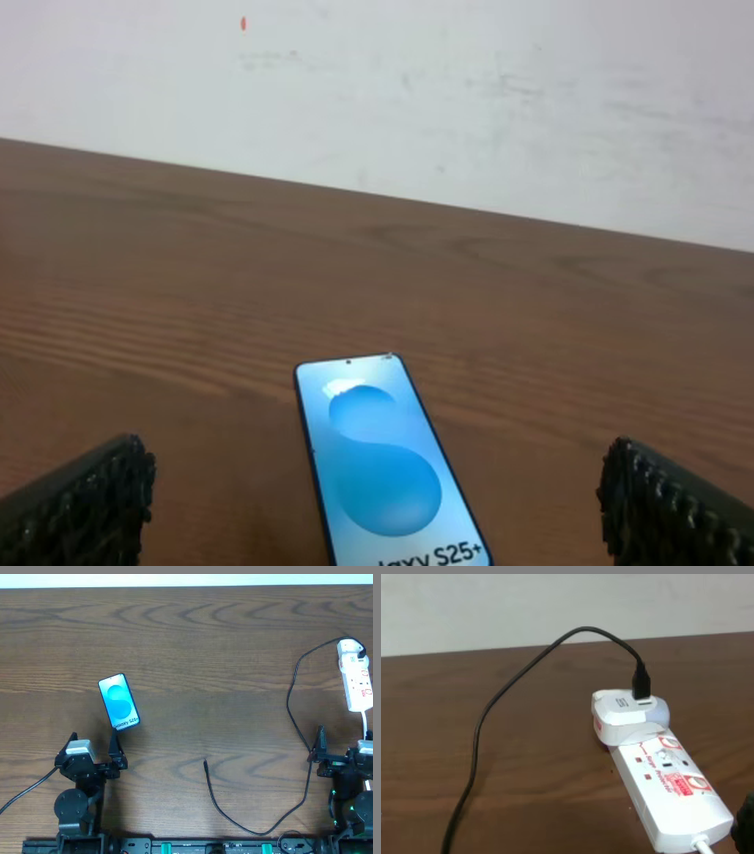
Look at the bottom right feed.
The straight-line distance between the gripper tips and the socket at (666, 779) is 237 millimetres.
